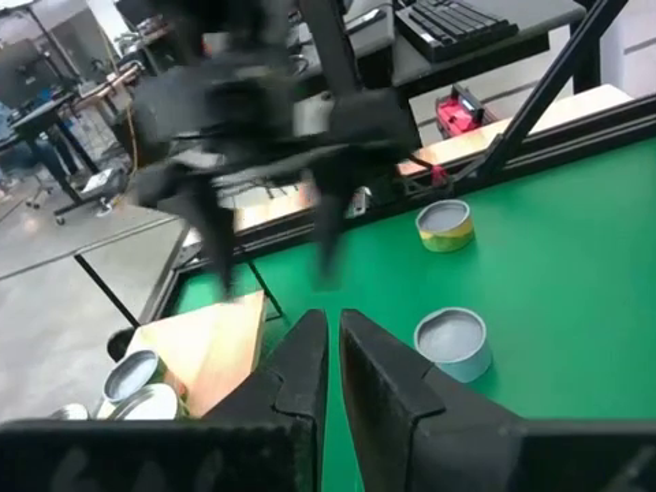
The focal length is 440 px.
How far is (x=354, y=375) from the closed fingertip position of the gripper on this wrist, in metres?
0.03

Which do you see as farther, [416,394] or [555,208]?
[555,208]

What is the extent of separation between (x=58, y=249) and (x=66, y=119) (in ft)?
4.12

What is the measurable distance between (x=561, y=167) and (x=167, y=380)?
549mm

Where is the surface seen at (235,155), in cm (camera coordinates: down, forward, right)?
(-5.5, 26.5, -5.6)

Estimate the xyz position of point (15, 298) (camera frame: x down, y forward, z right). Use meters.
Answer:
(0.418, 3.300, -2.480)

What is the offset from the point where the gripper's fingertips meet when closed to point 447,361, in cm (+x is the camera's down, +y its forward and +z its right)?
(8.1, 28.6, 10.3)

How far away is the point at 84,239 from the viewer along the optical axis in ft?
12.23

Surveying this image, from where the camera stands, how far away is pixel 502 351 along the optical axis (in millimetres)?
422

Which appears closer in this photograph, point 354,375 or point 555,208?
point 354,375

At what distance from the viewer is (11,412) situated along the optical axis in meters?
2.16

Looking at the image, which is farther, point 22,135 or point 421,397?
point 22,135

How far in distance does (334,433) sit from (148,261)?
280.9 centimetres

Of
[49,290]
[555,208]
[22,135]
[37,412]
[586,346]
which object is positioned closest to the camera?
[586,346]

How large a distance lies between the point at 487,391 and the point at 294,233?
1.281 ft

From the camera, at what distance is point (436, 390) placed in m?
0.07

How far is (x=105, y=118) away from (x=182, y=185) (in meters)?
4.93

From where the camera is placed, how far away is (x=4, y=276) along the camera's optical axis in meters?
3.79

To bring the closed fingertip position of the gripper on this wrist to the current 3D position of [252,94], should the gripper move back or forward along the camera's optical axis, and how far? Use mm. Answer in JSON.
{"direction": "forward", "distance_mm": 129}

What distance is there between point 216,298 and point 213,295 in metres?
0.01

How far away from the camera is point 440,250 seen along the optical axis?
55.6 cm

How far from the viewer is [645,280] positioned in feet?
1.40

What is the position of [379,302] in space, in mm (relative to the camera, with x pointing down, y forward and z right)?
(67, 529, 59)

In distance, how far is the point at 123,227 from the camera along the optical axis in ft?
11.84

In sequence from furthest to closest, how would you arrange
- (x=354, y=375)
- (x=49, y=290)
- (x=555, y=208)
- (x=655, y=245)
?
(x=49, y=290) > (x=555, y=208) > (x=655, y=245) > (x=354, y=375)

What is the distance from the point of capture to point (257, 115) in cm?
24.2

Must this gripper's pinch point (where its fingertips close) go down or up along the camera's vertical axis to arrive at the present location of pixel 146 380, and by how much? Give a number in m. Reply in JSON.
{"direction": "down", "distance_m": 0.106}
